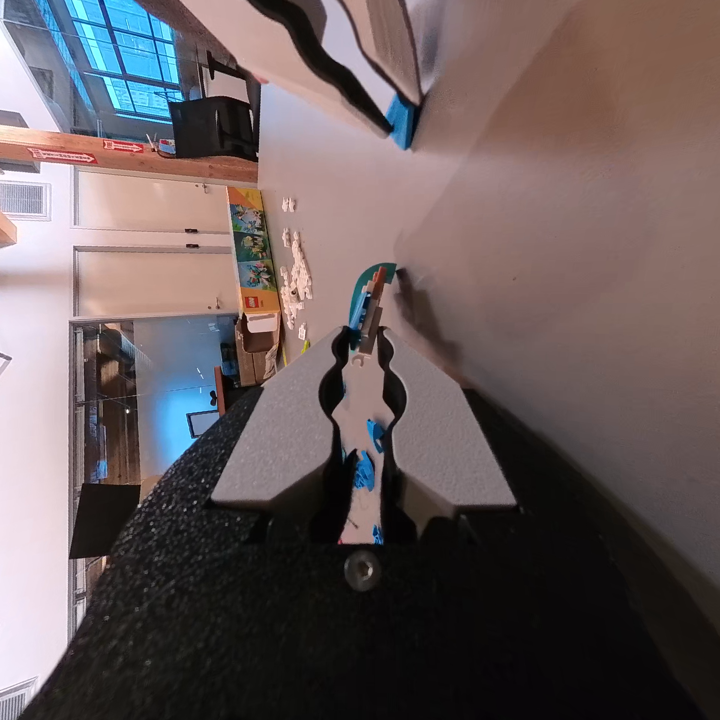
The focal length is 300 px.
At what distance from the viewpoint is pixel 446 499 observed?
2.52 inches

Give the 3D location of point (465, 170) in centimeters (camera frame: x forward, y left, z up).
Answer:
(10.5, -3.7, 6.5)

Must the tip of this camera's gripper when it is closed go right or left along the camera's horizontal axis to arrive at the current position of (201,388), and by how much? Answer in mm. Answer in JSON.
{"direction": "left", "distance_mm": 1960}

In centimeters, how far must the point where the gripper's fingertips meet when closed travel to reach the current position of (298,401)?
7.1

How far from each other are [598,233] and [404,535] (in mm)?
169

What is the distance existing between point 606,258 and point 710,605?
0.239ft

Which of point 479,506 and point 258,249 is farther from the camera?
point 258,249

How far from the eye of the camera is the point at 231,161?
3.129 m

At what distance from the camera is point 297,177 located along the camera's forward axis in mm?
315

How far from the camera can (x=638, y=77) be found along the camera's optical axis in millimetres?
61

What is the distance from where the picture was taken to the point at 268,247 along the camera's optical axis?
0.543 m

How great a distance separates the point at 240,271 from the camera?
509 mm

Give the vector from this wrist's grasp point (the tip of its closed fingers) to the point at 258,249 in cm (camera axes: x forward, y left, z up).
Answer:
(38.3, 17.9, 18.0)

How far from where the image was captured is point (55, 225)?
3.607m

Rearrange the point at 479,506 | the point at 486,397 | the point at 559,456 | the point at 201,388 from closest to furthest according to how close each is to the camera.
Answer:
the point at 479,506, the point at 559,456, the point at 486,397, the point at 201,388

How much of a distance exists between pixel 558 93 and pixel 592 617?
0.110m

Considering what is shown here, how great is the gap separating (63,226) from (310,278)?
5068mm

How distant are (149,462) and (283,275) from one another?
3.885 metres

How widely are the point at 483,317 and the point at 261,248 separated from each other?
520mm

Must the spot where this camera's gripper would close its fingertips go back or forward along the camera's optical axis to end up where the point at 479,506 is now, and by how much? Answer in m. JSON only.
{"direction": "back", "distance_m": 0.089}

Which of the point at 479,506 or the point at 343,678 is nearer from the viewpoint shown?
the point at 343,678

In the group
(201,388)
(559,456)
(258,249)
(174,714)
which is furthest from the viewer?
(201,388)

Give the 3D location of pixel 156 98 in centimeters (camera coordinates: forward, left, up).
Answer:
(446.6, 301.3, 387.2)

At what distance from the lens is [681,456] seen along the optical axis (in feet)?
0.200

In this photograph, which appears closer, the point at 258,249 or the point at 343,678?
the point at 343,678

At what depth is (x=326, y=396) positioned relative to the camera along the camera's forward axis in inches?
3.82

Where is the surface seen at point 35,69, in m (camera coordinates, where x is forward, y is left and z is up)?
(3.463, 3.721, 3.334)
